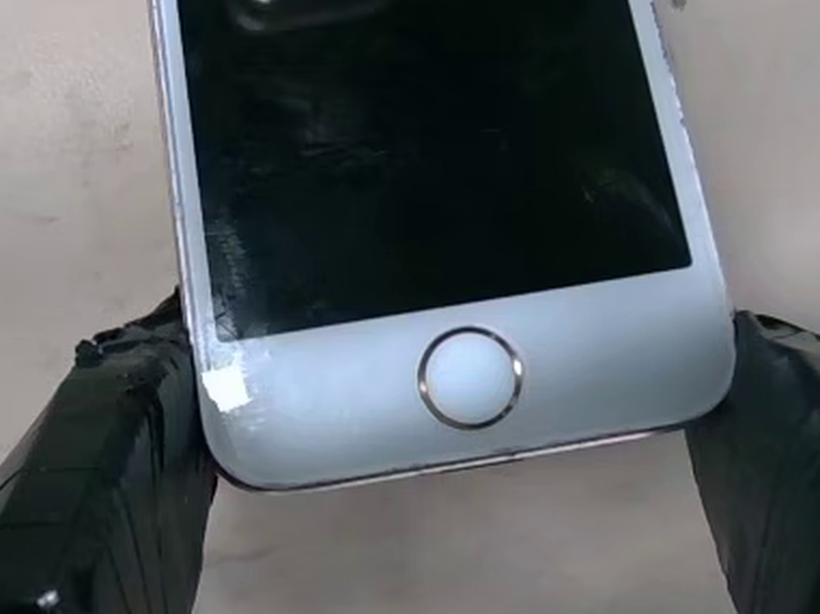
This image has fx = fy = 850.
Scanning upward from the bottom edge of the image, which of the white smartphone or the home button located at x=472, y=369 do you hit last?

The white smartphone

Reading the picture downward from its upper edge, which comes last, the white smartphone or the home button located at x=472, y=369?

The home button

